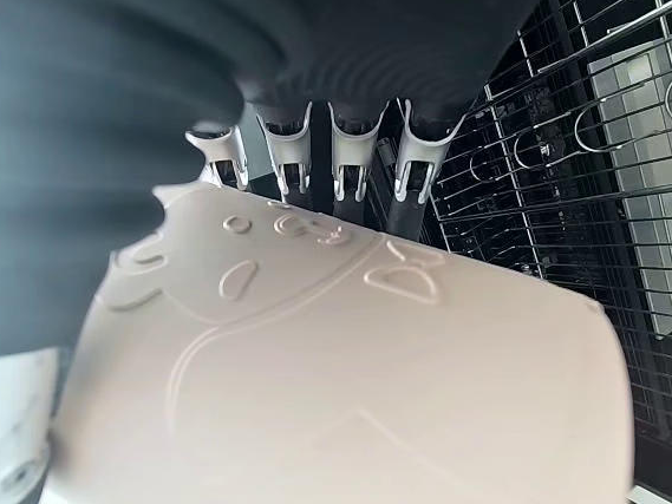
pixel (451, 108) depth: 0.09 m
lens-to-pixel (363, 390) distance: 0.07 m
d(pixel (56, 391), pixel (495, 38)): 0.10 m
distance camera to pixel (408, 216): 0.14 m
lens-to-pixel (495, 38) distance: 0.07 m
